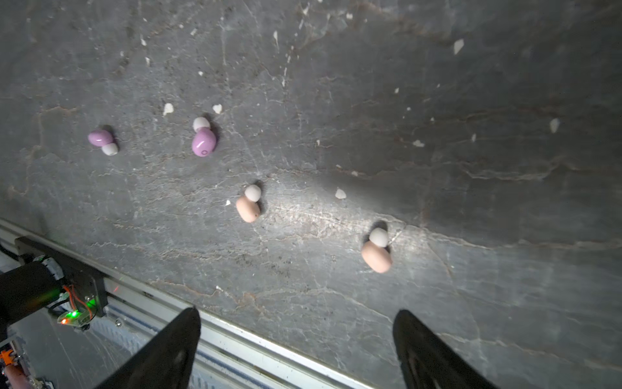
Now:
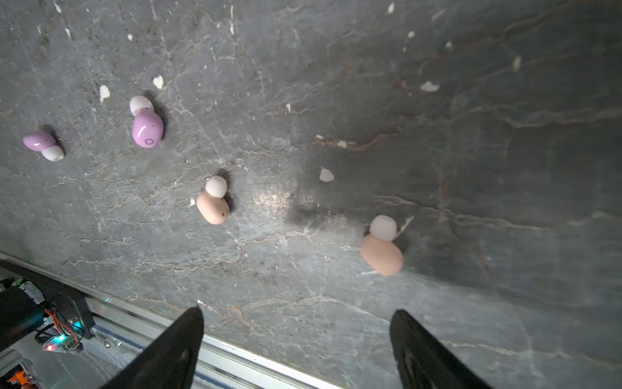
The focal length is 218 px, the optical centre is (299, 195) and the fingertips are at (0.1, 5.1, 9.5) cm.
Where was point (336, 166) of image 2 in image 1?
[348, 188]
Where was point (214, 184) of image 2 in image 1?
[252, 191]
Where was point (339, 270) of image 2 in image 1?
[342, 268]
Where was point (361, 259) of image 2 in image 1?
[360, 260]
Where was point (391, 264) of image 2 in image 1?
[383, 266]
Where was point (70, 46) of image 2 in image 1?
[147, 70]
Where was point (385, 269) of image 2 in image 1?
[378, 269]
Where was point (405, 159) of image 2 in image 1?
[398, 190]
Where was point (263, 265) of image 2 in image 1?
[280, 259]
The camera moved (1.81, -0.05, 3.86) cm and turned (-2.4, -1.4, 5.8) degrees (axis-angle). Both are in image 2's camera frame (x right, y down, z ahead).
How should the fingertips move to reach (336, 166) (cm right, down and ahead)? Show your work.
In image 1: (348, 188)
Lens distortion: small
Corrected for the turn = (348, 188) rotated by (2.4, 1.4, -5.8) degrees = (352, 174)
Shift in x = 352 − 336 = 16 px
Pixels from centre = 352 − 299 = 53 px
Depth = (focal length × move right − pixels from centre × move ahead) / shift = (218 × 1.81 − 53 × 3.86) / 16 = (394.58 − 204.58) / 16 = 190 / 16 = 11.9 cm
Right of the camera ≈ 2.0 cm
Down from the camera ≈ -1.4 cm
From the fingertips = (right, down, depth) − fingertips = (2.0, -1.4, 11.9) − (0.1, 5.1, 9.5) = (1.9, -6.5, 2.4) cm
Between the fingers? no
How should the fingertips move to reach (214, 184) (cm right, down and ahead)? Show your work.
In image 1: (252, 191)
Lens distortion: small
Corrected for the turn = (252, 191) rotated by (2.4, 1.4, -5.8) degrees = (257, 186)
Shift in x = 257 − 214 = 43 px
Pixels from centre = 257 − 299 = -42 px
Depth = (focal length × move right − pixels from centre × move ahead) / shift = (218 × 1.81 − (-42) × 3.86) / 43 = (394.58 − (-162.12)) / 43 = 556.7 / 43 = 12.9 cm
Right of the camera = (x − centre x) × depth / focal length = (214 − 299) × 12.9 / 218 = -5.0 cm
Down from the camera = (y − centre y) × depth / focal length = (184 − 195) × 12.9 / 218 = -0.7 cm
From the fingertips = (right, down, depth) − fingertips = (-5.0, -0.7, 12.9) − (0.1, 5.1, 9.5) = (-5.1, -5.8, 3.4) cm
Between the fingers? no
